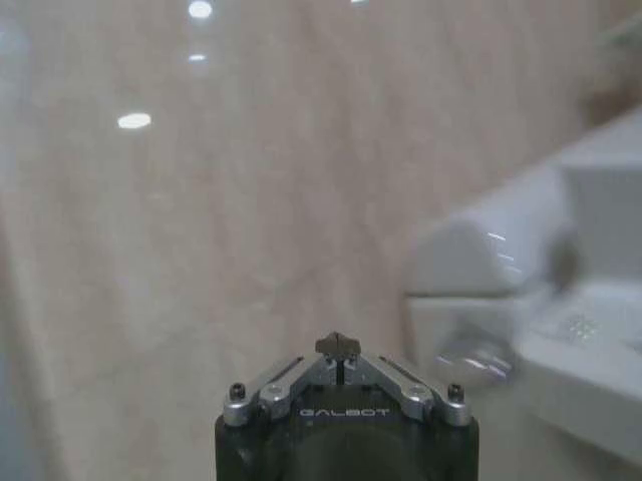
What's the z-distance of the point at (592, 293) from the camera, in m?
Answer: Somewhere near 0.259 m.
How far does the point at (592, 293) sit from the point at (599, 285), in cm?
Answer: Looks like 0.7 cm.
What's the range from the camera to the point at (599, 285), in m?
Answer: The point at (599, 285) sits about 0.257 m away.
